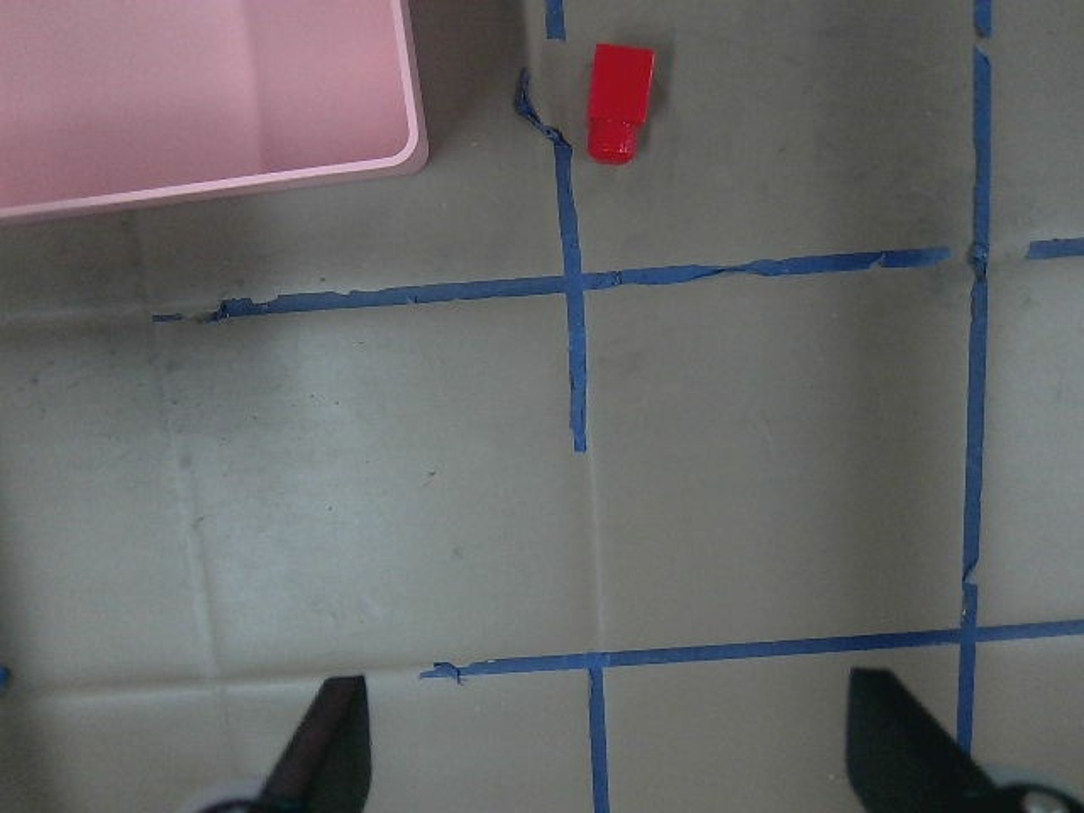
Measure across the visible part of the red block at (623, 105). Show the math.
True size ≈ 3.1 cm
Edges: (589, 101), (648, 108)
Size in the image = sqrt((648 - 589)^2 + (108 - 101)^2) = 59 px
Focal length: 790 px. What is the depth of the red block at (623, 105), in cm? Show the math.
Depth = focal length * true size / size in the image = 790 * 3.1 / 59 = 41.5 cm
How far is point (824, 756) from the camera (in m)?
0.518
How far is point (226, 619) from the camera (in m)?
0.501
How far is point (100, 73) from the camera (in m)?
0.439
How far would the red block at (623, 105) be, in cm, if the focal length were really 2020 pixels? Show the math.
Depth = focal length * true size / size in the image = 2020 * 3.1 / 59 = 106.1 cm
